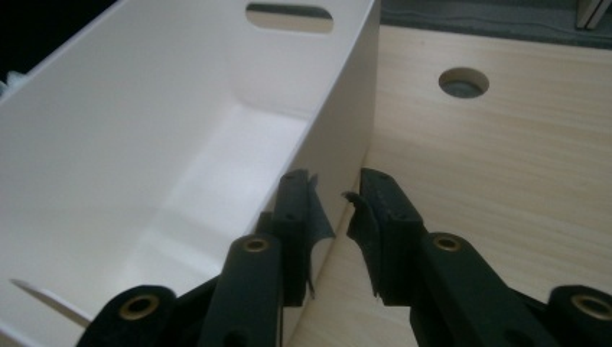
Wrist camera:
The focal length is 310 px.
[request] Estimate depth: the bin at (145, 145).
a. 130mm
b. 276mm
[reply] b.
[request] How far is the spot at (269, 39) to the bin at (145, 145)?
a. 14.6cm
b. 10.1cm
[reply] a.
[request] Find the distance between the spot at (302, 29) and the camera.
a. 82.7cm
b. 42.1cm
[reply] b.
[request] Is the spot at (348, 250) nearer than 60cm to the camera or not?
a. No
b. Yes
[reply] b.
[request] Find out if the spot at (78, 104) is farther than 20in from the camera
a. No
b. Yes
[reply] a.
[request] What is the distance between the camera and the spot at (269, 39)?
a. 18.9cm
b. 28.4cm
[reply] b.
